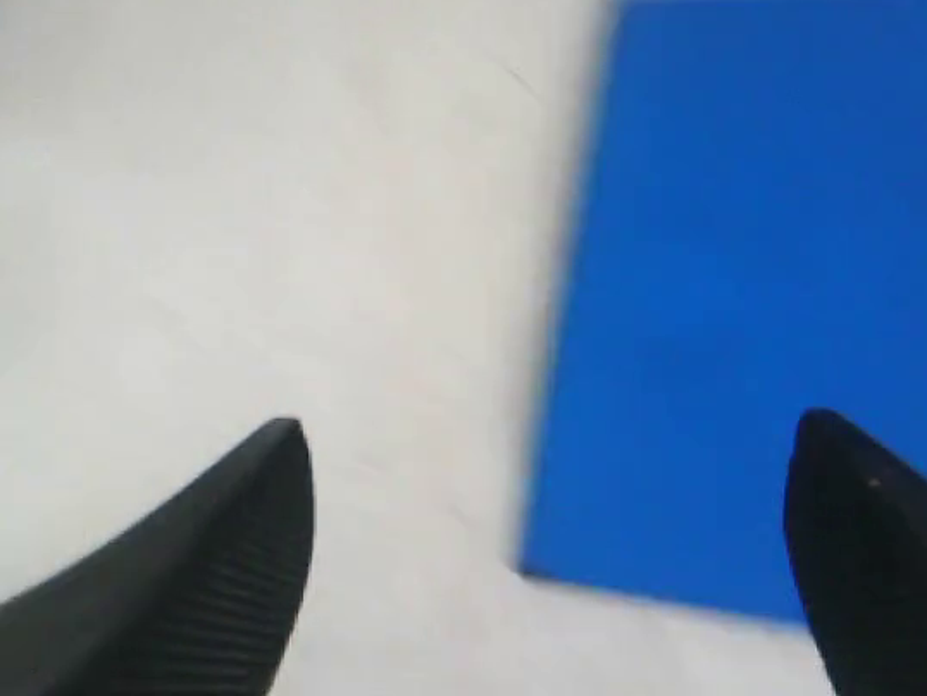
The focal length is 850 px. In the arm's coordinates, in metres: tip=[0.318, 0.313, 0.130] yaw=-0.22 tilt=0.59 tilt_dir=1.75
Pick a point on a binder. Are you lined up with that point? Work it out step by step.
Binder: pixel (827, 250)
Spot straight below the gripper: (647, 439)
Gap right in the image ≈ 0.052 m
Gap up in the image ≈ 0.054 m
Image right, in the arm's axes = (cos(yaw), sin(yaw)) = (cos(-0.22), sin(-0.22)) = (0.976, -0.218)
Image up, in the arm's axes = (-sin(yaw), cos(yaw)) = (0.218, 0.976)
Move = gap right · image right + gap up · image up = 0.052 · (0.976, -0.218) + 0.054 · (0.218, 0.976) = (0.063, 0.041) m
Goal = tip + move = (0.318, 0.313) + (0.063, 0.041) = (0.381, 0.354) m
Distance to move = √(0.063² + 0.041²) = 0.075 m
Lined up (within 0.02 m)? 0.075 ≥ 0.02, so no
